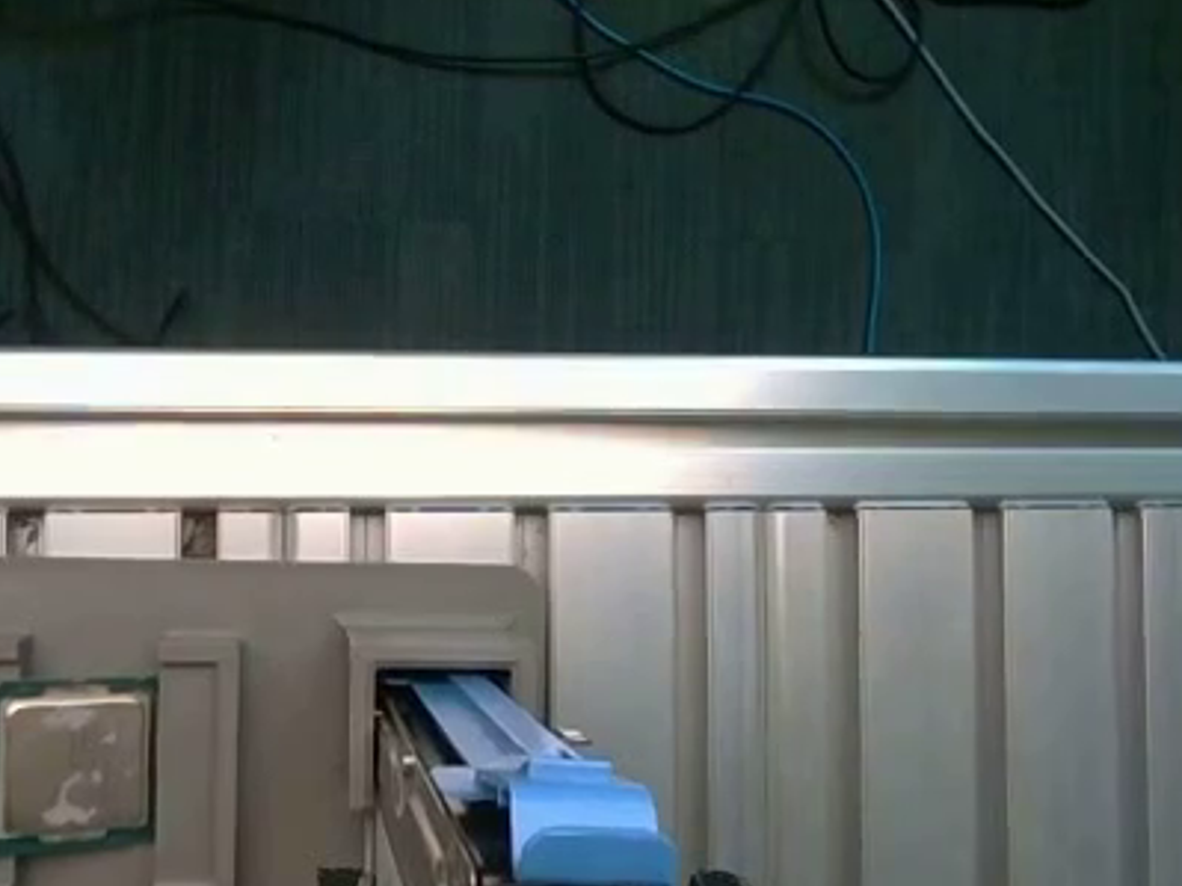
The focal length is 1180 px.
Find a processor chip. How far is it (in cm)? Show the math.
Location: (69, 751)
Endpoints: (71, 683), (71, 848)
Size in the image = 848 - 683 = 165 px
Actual size ≈ 3.7 cm
Distance = focal length × actual size / size in the image = 1180 × 3.7 / 165 = 26.5 cm
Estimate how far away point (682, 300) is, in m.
1.172
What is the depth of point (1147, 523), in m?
0.308
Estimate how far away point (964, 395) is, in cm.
30.1
